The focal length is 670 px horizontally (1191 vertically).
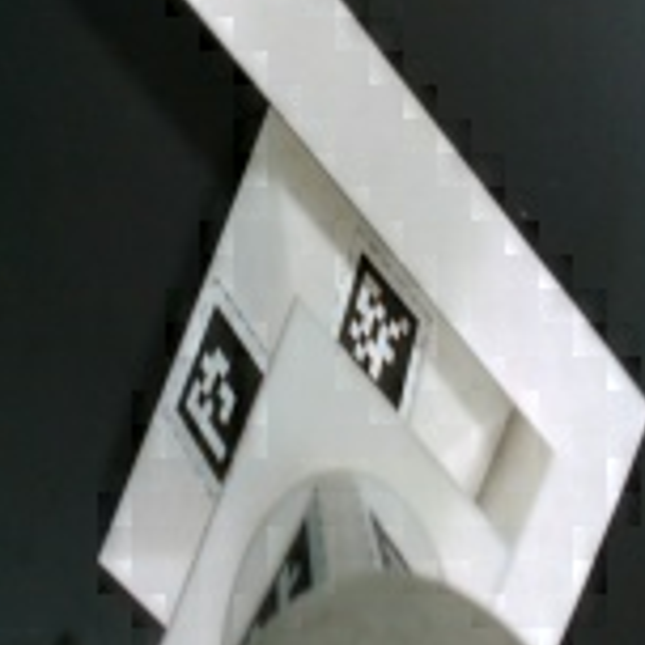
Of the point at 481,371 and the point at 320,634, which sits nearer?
the point at 320,634

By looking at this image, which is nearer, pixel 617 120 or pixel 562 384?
pixel 562 384

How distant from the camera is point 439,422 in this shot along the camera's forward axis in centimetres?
18.6

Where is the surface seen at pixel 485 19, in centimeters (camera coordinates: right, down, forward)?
(4.7, -4.9, 19.3)

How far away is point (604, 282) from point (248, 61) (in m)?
0.117

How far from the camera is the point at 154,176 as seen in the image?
188 millimetres

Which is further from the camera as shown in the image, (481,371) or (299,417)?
(481,371)

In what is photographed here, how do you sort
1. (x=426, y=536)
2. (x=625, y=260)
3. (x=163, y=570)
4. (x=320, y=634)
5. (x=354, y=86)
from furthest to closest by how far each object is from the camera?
1. (x=625, y=260)
2. (x=163, y=570)
3. (x=354, y=86)
4. (x=426, y=536)
5. (x=320, y=634)

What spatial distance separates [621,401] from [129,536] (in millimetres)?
135

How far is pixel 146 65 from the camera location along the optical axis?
186 mm

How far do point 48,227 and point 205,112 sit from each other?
0.046 metres

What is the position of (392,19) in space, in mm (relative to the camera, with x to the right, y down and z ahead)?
(20, -48, 191)

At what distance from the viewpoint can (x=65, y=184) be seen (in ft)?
0.612

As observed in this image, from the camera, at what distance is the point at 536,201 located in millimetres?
200

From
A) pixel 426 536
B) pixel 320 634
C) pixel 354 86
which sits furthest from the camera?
pixel 354 86

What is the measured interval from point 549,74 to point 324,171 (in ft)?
0.232

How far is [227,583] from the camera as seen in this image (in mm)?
135

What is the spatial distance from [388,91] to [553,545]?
0.269 feet

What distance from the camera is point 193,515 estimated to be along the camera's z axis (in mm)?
179

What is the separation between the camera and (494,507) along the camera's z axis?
0.187 meters

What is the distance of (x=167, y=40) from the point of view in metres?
0.185

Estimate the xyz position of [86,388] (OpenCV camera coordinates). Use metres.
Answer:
(-0.067, 0.011, 0.192)
